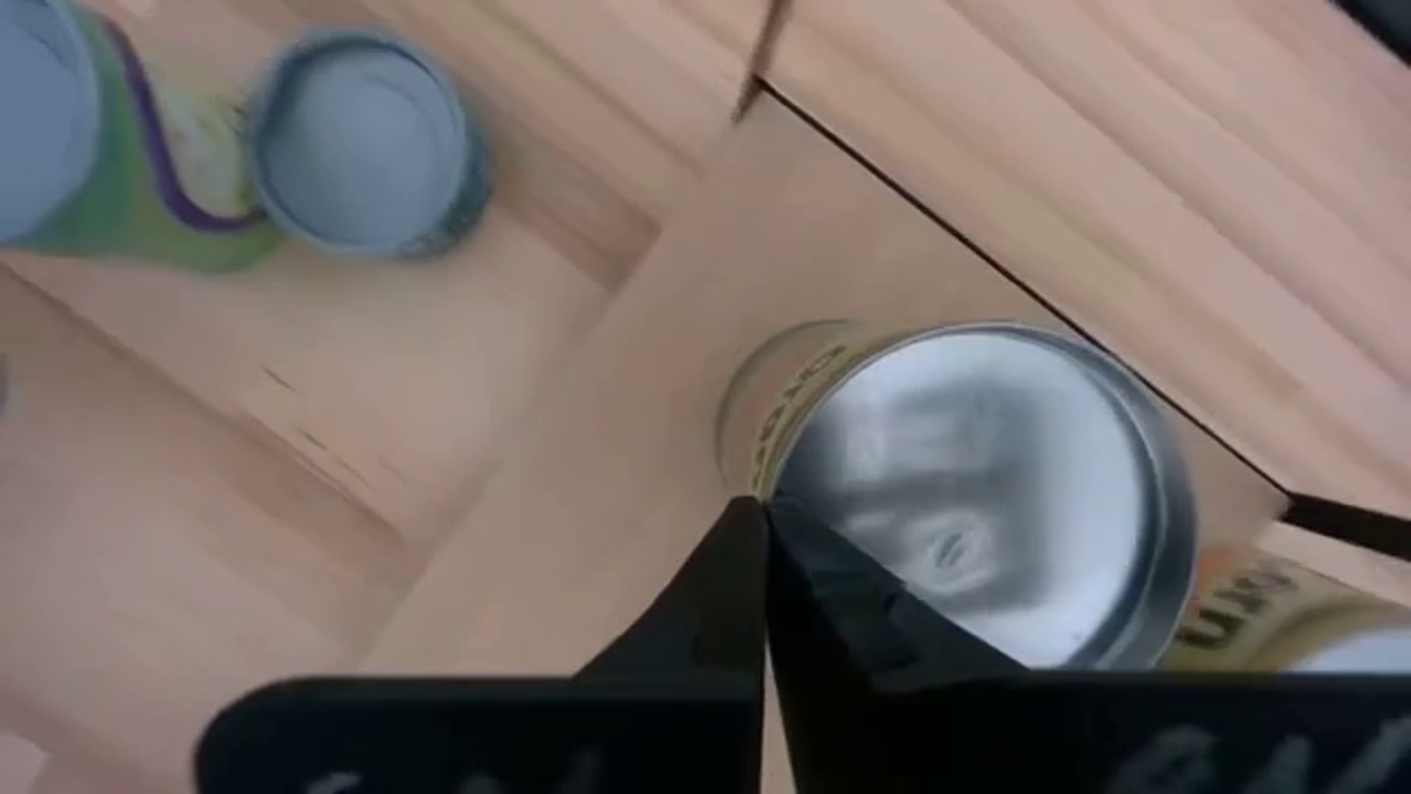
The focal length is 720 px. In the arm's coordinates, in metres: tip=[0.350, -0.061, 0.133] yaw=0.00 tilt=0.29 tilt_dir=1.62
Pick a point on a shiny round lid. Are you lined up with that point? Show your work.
Shiny round lid: pixel (933, 466)
Going straight down, the gripper lands at: (736, 427)
Error right in the picture: about 0.029 m
Error up in the picture: about 0.007 m (measured in the arm's xy plane; from this camera angle, the point appears below the landing spot)
Picture right, in the arm's axes = (cos(yaw), sin(yaw)) = (cos(0.00), sin(0.00)) = (1.000, 0.000)
Picture up, in the arm's axes = (-sin(yaw), cos(yaw)) = (0.000, 1.000)
Move = error right * picture right + error up * picture up = 0.029 * (1.000, 0.000) + 0.007 * (0.000, 1.000) = (0.029, 0.007) m
Target = tip + move = (0.350, -0.061) + (0.029, 0.007) = (0.379, -0.054) m
Distance to move = sqrt(0.029^2 + 0.007^2) = 0.030 m
Lined up (within 0.02 m)? 0.030 >= 0.02, so no
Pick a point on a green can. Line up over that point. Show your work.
Green can: pixel (124, 175)
Going straight down, the gripper lands at: (736, 427)
Error right in the picture: about -0.145 m
Error up in the picture: about 0.066 m
Picture right, in the arm's axes = (cos(yaw), sin(yaw)) = (cos(0.00), sin(0.00)) = (1.000, 0.000)
Picture up, in the arm's axes = (-sin(yaw), cos(yaw)) = (0.000, 1.000)
Move = error right * picture right + error up * picture up = -0.145 * (1.000, 0.000) + 0.066 * (0.000, 1.000) = (-0.145, 0.066) m
Target = tip + move = (0.350, -0.061) + (-0.145, 0.066) = (0.205, 0.005) m
Distance to move = sqrt((-0.145)^2 + 0.066^2) = 0.159 m
Lined up to begin with (within 0.02 m)? 0.159 >= 0.02, so no
